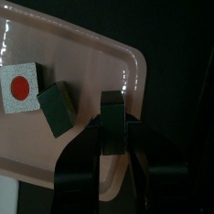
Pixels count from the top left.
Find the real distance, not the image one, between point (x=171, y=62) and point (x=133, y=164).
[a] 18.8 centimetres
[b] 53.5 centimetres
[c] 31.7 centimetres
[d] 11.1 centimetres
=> [d] 11.1 centimetres
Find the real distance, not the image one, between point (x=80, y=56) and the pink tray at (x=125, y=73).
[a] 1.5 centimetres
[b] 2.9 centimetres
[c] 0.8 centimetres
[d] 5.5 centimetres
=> [d] 5.5 centimetres
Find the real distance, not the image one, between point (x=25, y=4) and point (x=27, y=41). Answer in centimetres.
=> 3.0 centimetres
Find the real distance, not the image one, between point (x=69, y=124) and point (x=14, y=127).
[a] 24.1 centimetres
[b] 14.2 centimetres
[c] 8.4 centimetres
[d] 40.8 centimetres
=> [c] 8.4 centimetres
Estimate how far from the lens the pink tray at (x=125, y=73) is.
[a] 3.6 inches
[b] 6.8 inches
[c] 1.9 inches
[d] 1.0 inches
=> [b] 6.8 inches
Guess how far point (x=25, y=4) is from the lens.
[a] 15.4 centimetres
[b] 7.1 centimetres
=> [a] 15.4 centimetres
